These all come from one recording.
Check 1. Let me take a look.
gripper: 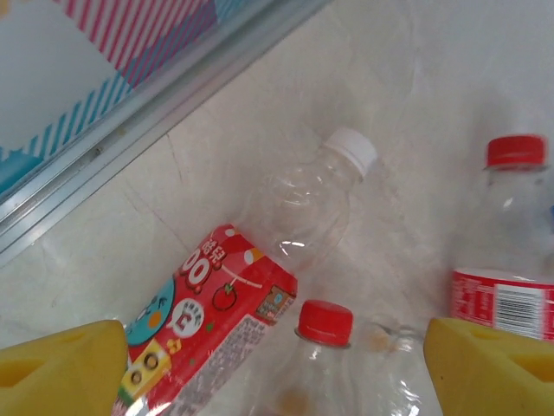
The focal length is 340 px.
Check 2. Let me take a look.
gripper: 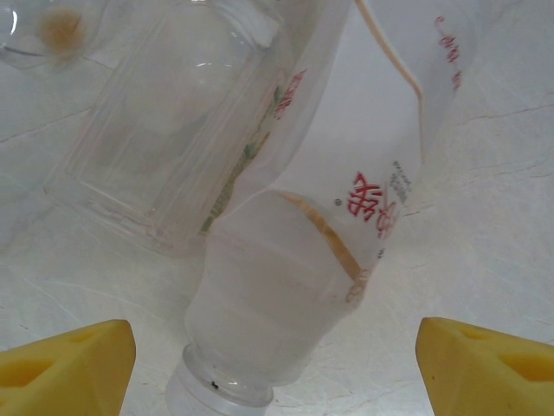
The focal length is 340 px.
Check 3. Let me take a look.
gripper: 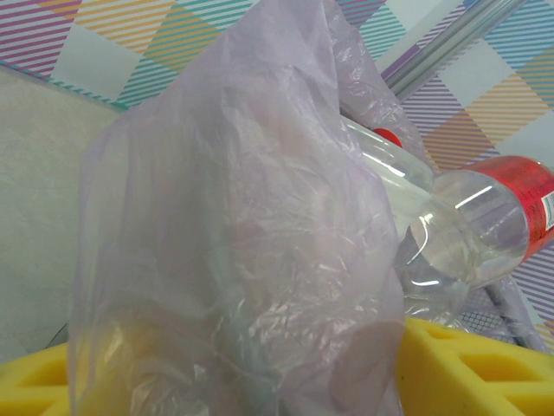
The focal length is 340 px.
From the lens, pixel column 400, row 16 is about 55cm away.
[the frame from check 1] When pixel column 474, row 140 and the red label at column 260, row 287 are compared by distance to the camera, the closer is the red label at column 260, row 287.
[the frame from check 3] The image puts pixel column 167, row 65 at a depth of 49cm.
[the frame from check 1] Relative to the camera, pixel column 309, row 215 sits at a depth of 23cm.
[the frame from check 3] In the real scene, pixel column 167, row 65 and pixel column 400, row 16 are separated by 38cm, point to point.
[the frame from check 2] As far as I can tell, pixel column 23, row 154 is 18cm from the camera.
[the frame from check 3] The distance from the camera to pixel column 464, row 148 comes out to 59cm.
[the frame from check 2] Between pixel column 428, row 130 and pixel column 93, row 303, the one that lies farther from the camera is pixel column 93, row 303.
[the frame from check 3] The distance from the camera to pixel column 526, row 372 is 6cm.
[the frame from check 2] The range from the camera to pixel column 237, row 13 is 14cm.
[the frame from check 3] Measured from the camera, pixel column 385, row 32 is 57cm away.
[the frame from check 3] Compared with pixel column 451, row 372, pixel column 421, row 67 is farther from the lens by 57cm.
